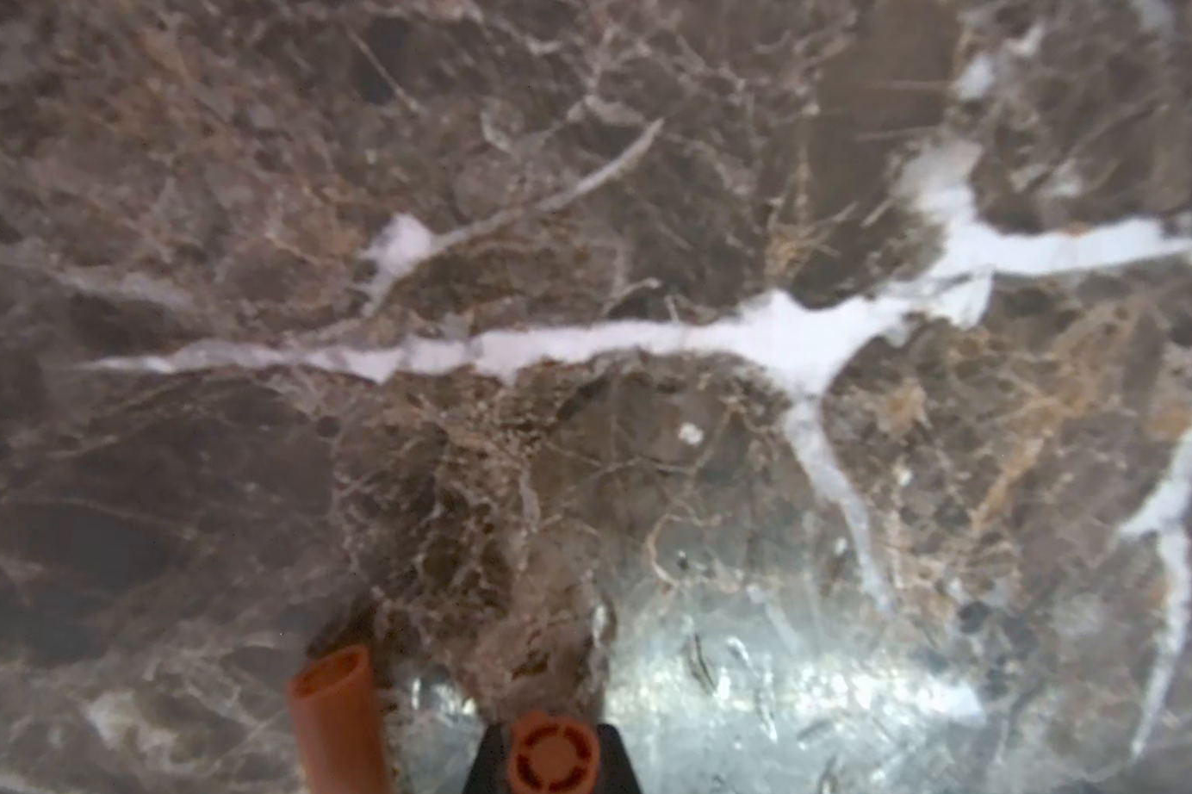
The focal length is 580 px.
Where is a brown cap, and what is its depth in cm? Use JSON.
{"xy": [331, 691], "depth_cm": 8.5}
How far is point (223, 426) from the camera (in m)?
0.085
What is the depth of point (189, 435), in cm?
8.5
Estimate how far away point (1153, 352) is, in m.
0.087
